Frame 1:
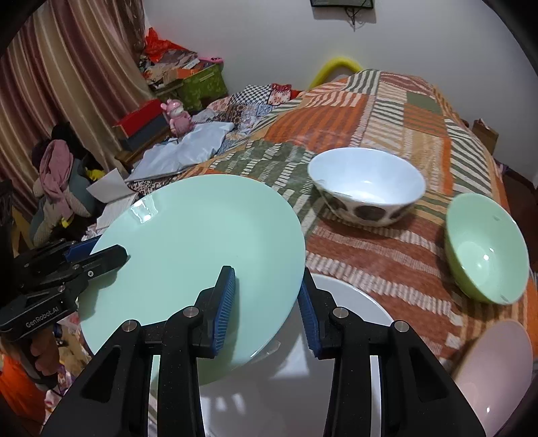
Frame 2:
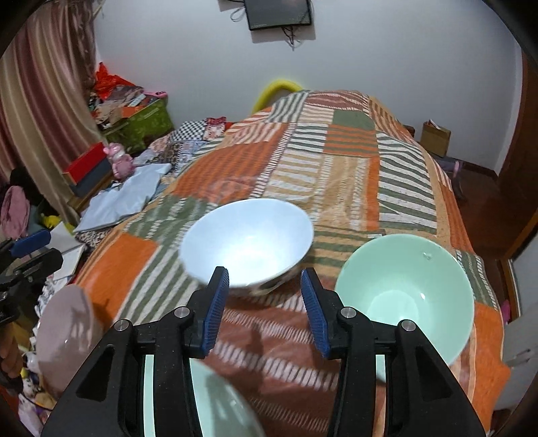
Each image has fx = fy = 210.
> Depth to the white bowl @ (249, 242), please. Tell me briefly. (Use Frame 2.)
Looks like 255 millimetres.
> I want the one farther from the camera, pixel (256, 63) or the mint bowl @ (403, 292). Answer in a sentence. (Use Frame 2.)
Pixel (256, 63), it's more distant.
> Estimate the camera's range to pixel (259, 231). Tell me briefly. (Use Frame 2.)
Around 256 millimetres.
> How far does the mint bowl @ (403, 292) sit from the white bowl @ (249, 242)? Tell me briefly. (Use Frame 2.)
Straight line: 192 millimetres.
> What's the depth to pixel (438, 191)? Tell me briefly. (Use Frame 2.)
Roughly 297 millimetres.
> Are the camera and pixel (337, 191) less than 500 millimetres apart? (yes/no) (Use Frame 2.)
Yes
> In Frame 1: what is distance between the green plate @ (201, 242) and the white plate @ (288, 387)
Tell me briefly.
Approximately 138 millimetres.
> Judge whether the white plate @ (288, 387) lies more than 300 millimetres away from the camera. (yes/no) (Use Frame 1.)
No
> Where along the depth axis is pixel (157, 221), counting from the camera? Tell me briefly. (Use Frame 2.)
Approximately 325 millimetres.
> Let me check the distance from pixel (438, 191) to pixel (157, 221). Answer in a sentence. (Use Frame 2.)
That's roughly 529 millimetres.
